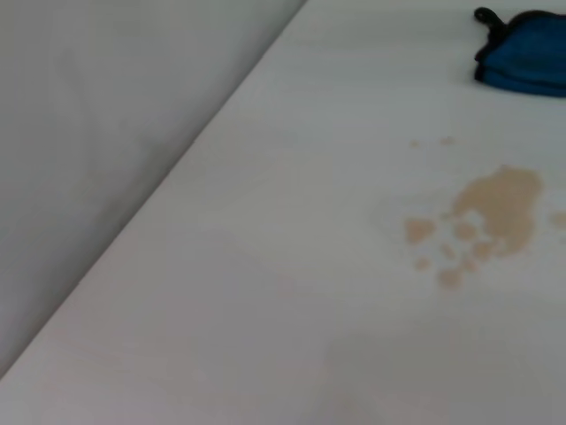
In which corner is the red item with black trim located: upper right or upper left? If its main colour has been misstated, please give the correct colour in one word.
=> Blue
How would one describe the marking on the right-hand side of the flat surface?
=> Irregular tan blotches
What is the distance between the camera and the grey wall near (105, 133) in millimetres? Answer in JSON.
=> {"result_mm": 484}
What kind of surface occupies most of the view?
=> A plain, flat, pale surface occupies most of the view.
